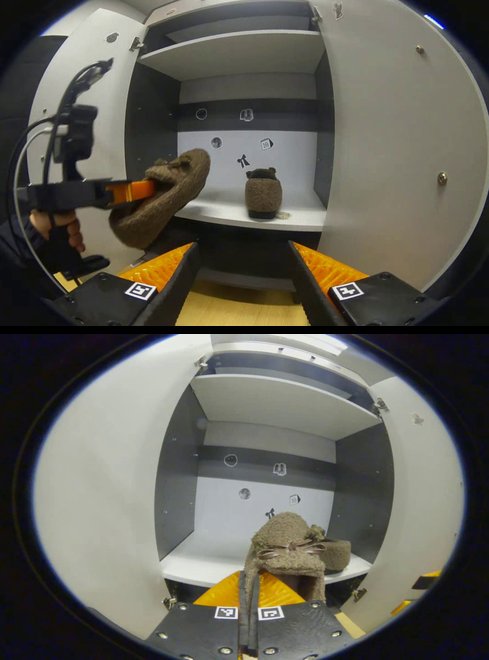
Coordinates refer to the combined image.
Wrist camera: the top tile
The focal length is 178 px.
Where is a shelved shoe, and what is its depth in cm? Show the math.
Location: (263, 193)
Opposite edges: (244, 193), (282, 193)
Apparent size = 282 - 244 = 38 px
Actual size: about 7.2 cm
Distance from the camera = focal length * actual size / apparent size = 178 * 7.2 / 38 = 33.7 cm
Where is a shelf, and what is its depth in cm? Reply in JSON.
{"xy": [220, 213], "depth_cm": 36.2}
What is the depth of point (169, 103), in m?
0.542
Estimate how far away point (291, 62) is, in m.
0.420
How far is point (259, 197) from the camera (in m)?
0.328
